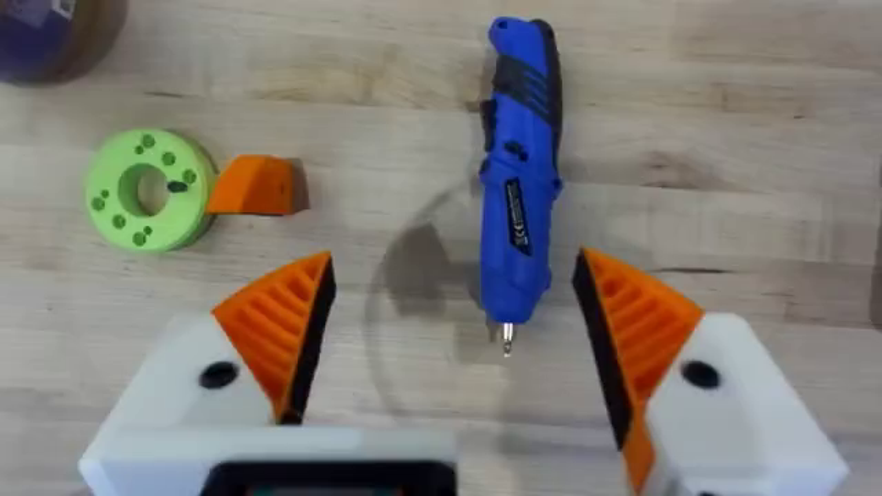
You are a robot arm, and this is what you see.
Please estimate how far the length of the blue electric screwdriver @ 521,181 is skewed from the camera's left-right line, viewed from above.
around 90°

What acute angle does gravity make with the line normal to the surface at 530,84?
around 2°

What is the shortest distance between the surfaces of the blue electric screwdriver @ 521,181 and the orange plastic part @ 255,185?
around 13.1 cm

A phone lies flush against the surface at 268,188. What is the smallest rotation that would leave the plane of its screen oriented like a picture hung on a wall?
around 2°

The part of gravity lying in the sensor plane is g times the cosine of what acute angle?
around 86°

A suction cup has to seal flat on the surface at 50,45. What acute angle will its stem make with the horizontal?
around 6°

